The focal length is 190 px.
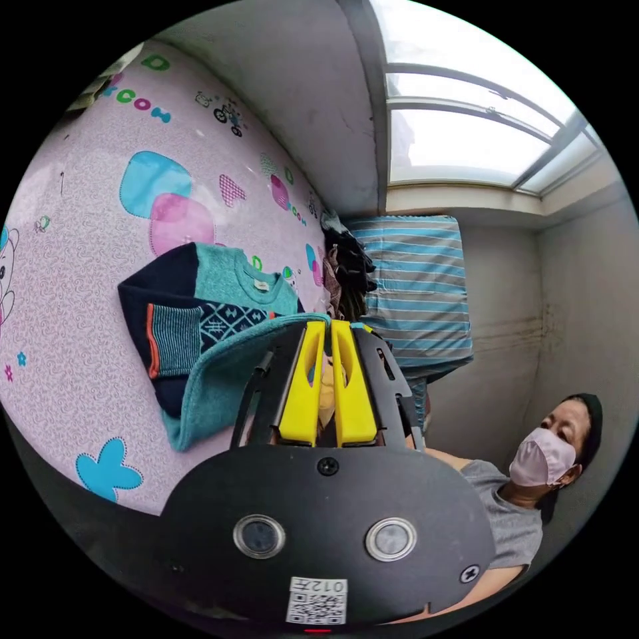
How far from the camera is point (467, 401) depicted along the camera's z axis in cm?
196.9

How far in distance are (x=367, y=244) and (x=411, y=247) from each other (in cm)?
36.6

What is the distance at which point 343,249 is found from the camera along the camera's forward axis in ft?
3.58

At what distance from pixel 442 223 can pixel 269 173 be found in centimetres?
143.7

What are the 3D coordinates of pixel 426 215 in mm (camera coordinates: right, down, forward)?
(974, -987, 1375)

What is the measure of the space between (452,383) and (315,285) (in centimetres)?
224.9

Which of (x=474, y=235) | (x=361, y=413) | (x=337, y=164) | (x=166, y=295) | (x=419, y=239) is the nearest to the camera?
(x=361, y=413)

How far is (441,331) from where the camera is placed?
1364mm

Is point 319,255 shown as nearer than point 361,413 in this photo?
No

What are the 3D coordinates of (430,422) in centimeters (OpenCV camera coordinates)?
(152.4, 135.1, 209.6)

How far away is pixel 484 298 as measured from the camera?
1.81m

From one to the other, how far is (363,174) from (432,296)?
1040mm

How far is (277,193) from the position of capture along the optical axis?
0.61m

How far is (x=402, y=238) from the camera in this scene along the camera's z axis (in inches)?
53.48

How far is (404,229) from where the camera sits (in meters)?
1.35

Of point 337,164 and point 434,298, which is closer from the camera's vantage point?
point 337,164

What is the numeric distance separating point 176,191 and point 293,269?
1.673ft

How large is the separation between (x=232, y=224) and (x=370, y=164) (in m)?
0.94

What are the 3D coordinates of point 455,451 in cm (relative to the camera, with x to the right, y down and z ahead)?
(211.2, 198.8, 203.2)

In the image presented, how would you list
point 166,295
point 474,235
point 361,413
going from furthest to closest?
1. point 474,235
2. point 166,295
3. point 361,413

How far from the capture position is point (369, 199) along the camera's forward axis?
1.22 metres

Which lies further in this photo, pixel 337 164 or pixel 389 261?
pixel 389 261

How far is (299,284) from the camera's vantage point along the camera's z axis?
2.480 ft
